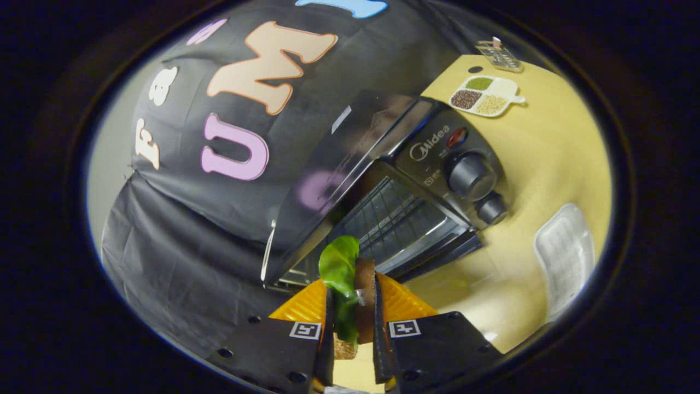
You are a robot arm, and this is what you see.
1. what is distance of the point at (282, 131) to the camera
About 52.9 cm
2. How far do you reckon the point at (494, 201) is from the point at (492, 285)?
About 13.5 cm
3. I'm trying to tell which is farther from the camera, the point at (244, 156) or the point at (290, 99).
The point at (244, 156)
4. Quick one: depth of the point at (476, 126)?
About 24.7 cm
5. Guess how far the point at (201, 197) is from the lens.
About 64.6 cm
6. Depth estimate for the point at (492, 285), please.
About 15.7 cm
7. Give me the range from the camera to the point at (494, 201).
About 13.5 cm
